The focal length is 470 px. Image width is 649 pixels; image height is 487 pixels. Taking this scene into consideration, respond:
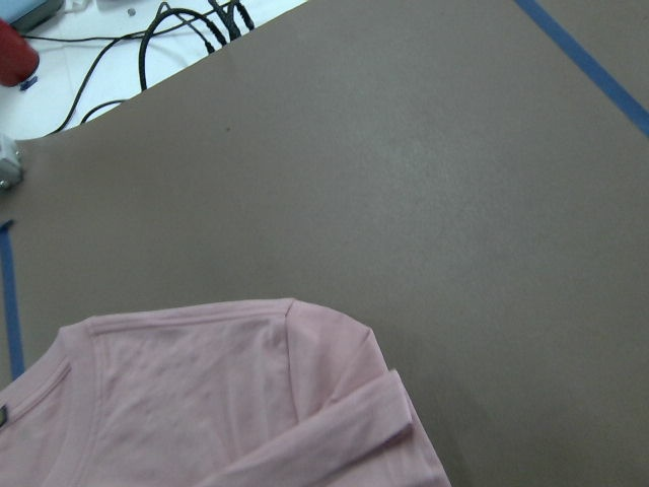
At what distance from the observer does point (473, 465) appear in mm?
214

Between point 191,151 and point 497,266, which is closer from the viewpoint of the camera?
point 497,266

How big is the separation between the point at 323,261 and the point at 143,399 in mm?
129

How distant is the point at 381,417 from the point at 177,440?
0.365 ft

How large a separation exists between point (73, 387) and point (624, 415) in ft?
0.962

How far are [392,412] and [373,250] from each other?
0.088 meters

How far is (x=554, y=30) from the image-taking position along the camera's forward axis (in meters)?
0.294

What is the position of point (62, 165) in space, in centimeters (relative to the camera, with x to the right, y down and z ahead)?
(-20.2, -5.8, 35.9)

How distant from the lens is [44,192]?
1.157 ft

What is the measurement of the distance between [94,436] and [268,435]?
0.343 ft

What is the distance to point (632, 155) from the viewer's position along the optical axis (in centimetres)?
25.1

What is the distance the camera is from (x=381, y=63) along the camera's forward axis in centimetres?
31.9

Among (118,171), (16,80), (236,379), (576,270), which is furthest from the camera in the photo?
(16,80)

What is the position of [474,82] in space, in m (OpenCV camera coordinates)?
(0.093, -0.100, 0.294)

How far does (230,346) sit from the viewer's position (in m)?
0.265

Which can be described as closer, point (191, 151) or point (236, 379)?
point (236, 379)

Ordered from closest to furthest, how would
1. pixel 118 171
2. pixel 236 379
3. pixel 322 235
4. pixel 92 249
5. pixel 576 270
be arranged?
1. pixel 576 270
2. pixel 236 379
3. pixel 322 235
4. pixel 92 249
5. pixel 118 171

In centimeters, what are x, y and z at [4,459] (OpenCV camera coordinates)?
(-18.9, 12.8, 27.4)

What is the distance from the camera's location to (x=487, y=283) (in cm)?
24.4

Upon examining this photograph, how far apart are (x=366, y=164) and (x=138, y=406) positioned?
0.194 m

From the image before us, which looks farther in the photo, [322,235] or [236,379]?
[322,235]

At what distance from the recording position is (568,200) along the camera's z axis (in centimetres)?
25.0

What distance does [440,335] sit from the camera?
0.240 metres
